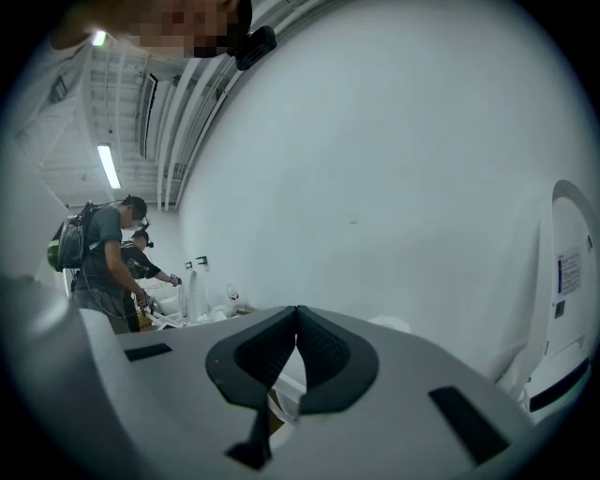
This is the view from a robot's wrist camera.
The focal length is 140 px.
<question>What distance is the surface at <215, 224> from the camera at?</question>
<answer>119.9 centimetres from the camera.</answer>
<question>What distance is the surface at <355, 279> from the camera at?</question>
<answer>45.5 centimetres from the camera.</answer>
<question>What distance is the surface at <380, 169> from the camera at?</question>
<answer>37.3 centimetres from the camera.</answer>
